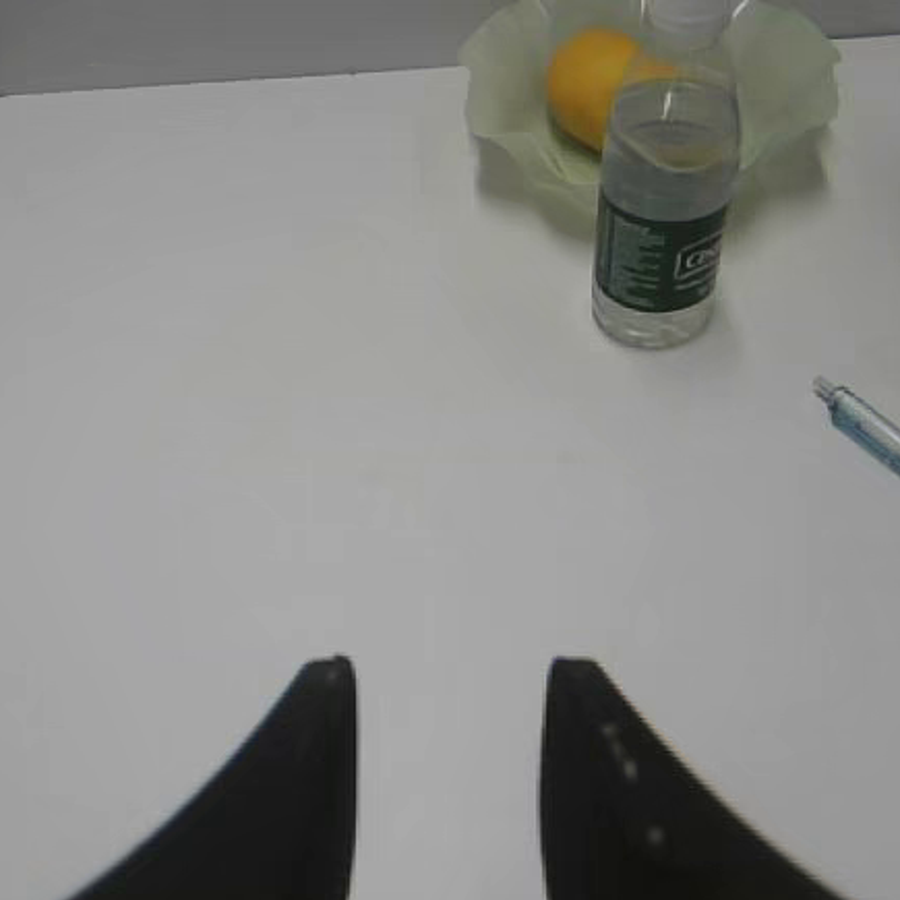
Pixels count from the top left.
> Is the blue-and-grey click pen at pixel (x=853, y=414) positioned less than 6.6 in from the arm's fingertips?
No
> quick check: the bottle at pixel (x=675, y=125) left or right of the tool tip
Right
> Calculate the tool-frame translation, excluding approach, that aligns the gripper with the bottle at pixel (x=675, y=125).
Right 99 mm, then up 51 mm
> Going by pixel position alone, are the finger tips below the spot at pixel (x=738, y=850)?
No
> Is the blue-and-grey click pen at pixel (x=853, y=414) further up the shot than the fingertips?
Yes
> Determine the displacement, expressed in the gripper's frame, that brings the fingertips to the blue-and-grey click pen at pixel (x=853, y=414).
Right 186 mm, then down 71 mm, then forward 332 mm
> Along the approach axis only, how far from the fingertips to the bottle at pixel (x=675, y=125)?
~341 mm
